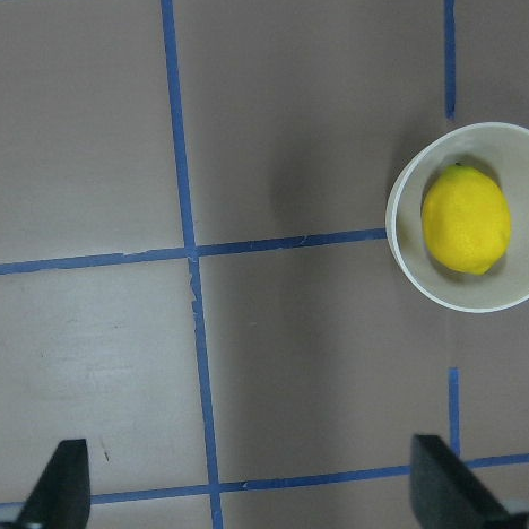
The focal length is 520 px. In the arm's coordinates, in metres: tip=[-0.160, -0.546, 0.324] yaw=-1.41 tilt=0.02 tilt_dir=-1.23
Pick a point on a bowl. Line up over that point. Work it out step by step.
Bowl: at (510, 153)
Spot straight below the gripper: (214, 282)
Offset right in the image: about 0.244 m
Offset up in the image: about 0.110 m
Image right, in the arm's axes = (cos(yaw), sin(yaw)) = (cos(-1.41), sin(-1.41)) = (0.160, -0.987)
Image up, in the arm's axes = (-sin(yaw), cos(yaw)) = (0.987, 0.160)
Move = offset right * image right + offset up * image up = 0.244 * (0.160, -0.987) + 0.110 * (0.987, 0.160) = (0.148, -0.223) m
Target = tip + move = (-0.160, -0.546) + (0.148, -0.223) = (-0.012, -0.769) m
Distance to move = sqrt(0.148^2 + (-0.223)^2) = 0.268 m
Lined up to begin with (within 0.02 m)? 0.268 >= 0.02, so no
